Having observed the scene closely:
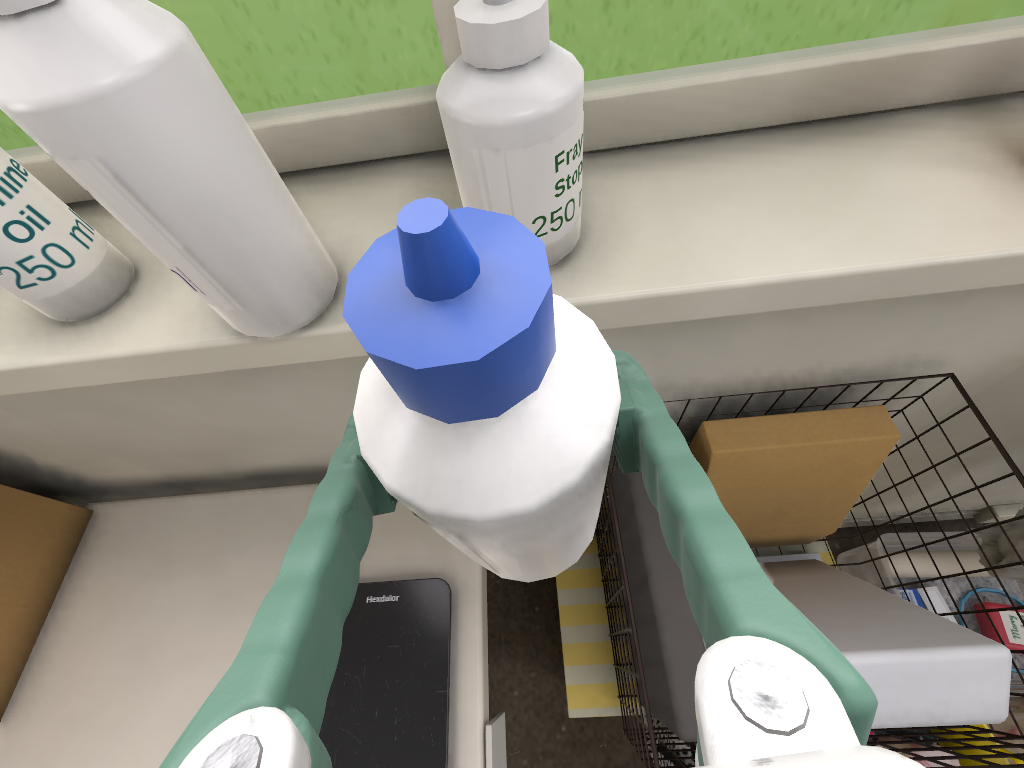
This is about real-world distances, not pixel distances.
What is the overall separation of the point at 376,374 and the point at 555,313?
52 millimetres

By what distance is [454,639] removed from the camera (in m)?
0.523

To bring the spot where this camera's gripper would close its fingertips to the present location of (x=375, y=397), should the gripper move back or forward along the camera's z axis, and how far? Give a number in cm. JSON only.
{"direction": "back", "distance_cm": 5.8}

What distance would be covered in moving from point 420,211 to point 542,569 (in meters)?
0.167

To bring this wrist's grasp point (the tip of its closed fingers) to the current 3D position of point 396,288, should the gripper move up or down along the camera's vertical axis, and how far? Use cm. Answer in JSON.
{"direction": "up", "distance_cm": 3.0}

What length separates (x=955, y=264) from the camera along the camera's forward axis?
23.7 centimetres

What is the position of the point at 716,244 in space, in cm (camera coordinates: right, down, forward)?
(12.0, -8.2, 25.8)

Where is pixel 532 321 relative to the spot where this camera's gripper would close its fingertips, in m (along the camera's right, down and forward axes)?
(0.009, -0.023, -0.093)

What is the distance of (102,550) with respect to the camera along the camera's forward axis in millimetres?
632

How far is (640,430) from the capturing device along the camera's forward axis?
0.131 metres

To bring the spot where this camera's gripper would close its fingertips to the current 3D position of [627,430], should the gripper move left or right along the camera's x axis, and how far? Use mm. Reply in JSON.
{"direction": "right", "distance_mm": 42}

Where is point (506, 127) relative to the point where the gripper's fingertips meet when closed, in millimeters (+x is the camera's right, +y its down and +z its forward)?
(3, -121, 12)

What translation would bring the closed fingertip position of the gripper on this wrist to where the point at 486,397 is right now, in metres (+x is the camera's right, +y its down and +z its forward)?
(0.000, -0.008, -0.084)

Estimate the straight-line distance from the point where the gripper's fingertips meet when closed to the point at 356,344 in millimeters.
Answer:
137

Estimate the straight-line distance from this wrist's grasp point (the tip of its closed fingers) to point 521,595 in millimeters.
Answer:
1183

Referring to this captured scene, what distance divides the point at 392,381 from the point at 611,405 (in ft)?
0.192

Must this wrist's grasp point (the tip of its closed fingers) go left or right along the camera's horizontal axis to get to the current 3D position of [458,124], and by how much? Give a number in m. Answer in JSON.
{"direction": "left", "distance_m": 0.019}

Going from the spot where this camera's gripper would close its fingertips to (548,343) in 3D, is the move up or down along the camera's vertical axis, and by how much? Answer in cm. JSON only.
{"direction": "up", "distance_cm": 2.0}

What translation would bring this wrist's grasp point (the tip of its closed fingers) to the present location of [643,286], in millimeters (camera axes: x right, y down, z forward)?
(79, -66, 72)

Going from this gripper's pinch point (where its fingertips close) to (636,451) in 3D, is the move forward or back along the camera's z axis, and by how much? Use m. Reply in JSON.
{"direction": "back", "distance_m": 0.036}
